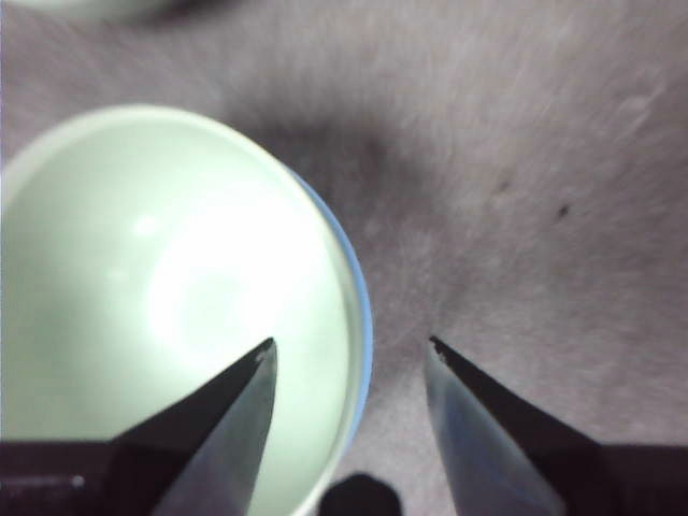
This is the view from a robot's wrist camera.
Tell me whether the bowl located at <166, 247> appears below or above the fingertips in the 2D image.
above
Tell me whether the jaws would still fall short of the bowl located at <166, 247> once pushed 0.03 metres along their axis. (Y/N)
Y
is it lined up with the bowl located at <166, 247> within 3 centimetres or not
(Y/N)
N
